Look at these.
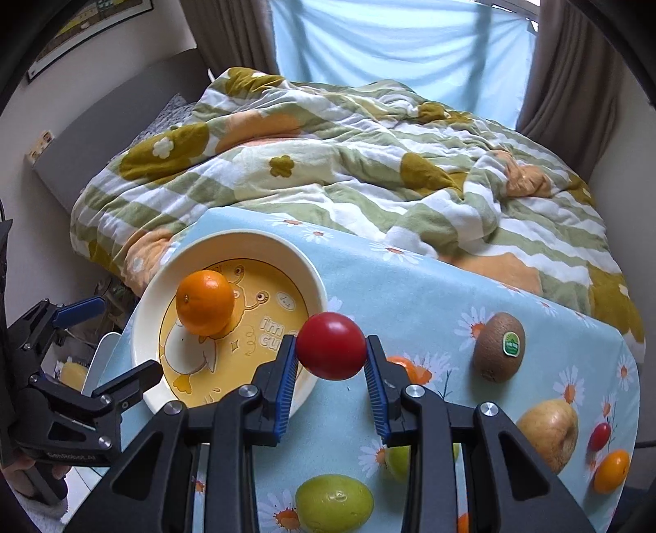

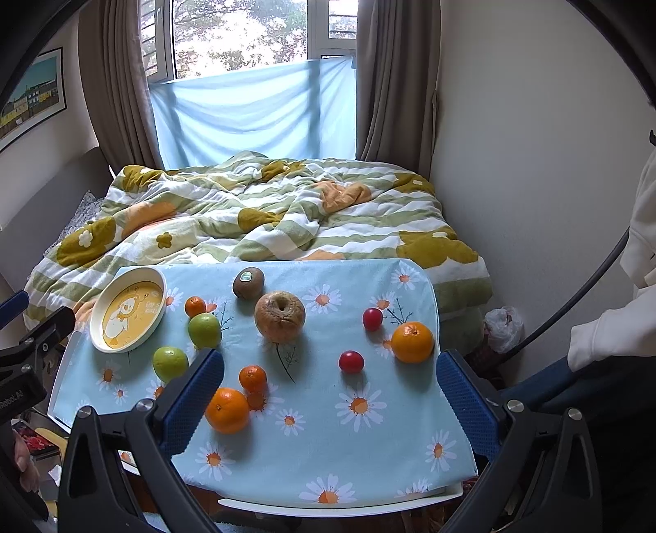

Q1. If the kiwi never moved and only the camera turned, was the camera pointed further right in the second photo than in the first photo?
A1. yes

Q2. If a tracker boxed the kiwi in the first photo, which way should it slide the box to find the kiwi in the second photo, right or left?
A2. left

